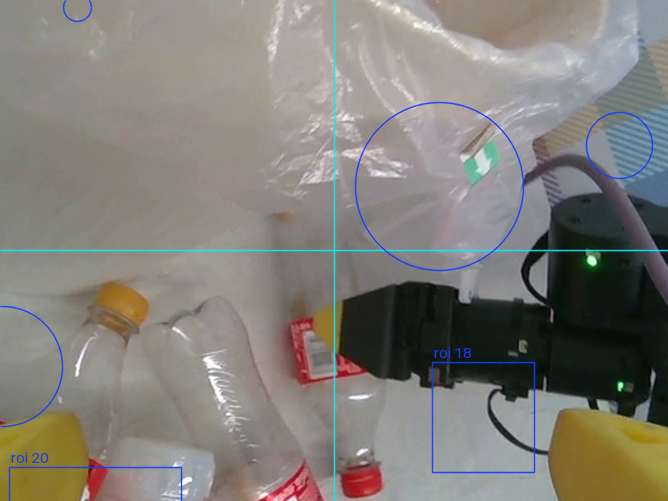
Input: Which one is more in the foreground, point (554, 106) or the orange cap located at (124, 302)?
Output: point (554, 106)
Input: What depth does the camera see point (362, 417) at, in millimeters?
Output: approx. 442 millimeters
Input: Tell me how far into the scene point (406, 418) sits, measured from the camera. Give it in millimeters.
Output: approx. 481 millimeters
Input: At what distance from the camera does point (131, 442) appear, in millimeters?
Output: approx. 279 millimeters
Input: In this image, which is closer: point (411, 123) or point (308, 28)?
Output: point (308, 28)
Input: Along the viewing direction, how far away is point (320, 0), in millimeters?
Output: approx. 97 millimeters
